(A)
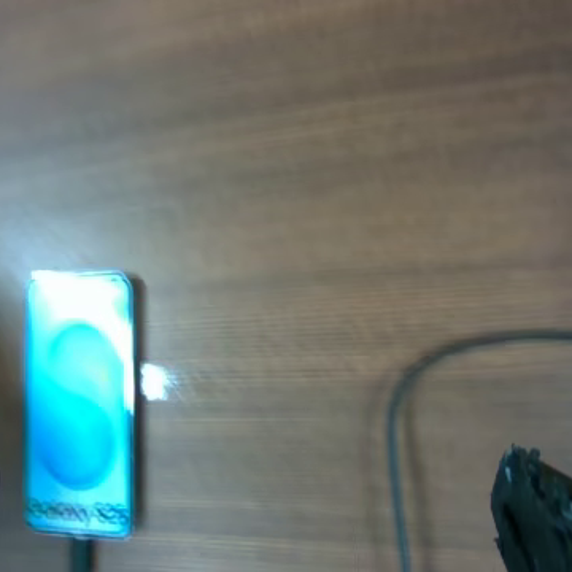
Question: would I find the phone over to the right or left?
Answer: left

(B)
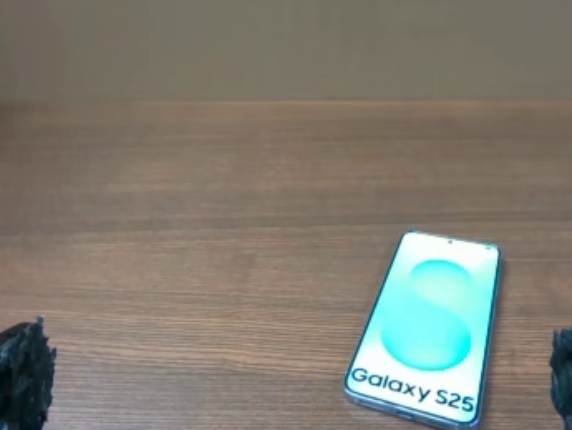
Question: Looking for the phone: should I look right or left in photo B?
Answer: right

